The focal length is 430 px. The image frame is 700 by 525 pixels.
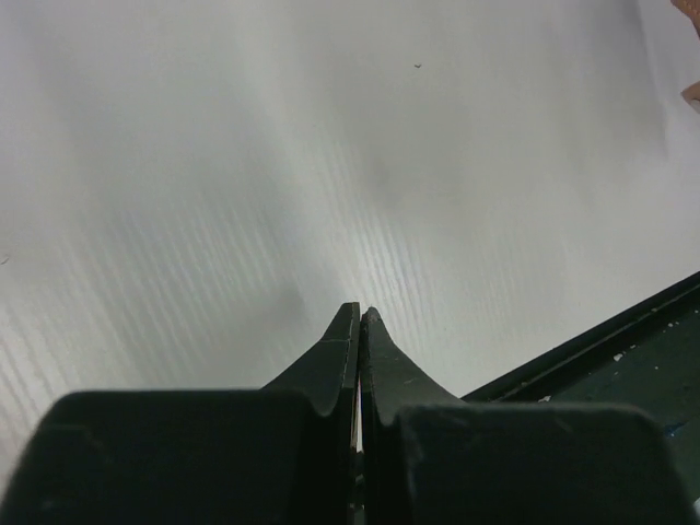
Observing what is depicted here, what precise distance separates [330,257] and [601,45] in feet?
0.615

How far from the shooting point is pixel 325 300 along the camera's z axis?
0.183 metres

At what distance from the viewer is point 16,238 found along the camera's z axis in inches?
5.66

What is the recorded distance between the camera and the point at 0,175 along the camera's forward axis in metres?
0.141

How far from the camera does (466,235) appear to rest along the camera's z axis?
20.5 cm

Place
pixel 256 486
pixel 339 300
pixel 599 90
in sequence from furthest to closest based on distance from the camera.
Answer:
pixel 599 90 > pixel 339 300 > pixel 256 486

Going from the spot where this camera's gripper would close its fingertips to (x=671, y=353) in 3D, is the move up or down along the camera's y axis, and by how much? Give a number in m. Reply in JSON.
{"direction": "down", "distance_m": 0.036}

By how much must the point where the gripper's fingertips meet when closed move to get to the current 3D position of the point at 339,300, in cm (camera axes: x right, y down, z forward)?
(-0.8, -0.3, 3.6)

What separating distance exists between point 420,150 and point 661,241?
0.551ft

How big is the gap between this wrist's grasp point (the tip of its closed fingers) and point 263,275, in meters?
0.047

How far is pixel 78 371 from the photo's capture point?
153 millimetres

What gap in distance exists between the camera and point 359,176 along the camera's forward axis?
184 mm

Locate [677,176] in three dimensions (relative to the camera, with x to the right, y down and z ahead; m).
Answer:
(0.193, -0.052, 0.253)

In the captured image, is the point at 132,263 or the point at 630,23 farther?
the point at 630,23

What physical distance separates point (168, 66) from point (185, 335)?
0.101 meters

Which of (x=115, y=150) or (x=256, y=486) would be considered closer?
(x=256, y=486)

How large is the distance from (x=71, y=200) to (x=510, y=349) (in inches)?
8.01

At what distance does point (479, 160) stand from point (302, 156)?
8.7 cm

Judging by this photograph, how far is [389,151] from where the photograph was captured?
189mm

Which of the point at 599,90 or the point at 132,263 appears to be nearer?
the point at 132,263

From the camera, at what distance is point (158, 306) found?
0.526ft

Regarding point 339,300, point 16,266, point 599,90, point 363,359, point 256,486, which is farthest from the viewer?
point 599,90

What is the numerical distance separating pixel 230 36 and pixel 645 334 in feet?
0.889

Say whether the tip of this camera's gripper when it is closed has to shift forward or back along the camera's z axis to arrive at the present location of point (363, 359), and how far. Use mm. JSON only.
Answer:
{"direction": "back", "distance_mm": 52}

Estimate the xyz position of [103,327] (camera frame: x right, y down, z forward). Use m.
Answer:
(-0.092, 0.023, 0.154)

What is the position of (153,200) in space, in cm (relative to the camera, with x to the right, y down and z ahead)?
(-7.5, -2.3, 15.8)

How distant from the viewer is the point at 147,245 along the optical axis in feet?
0.518
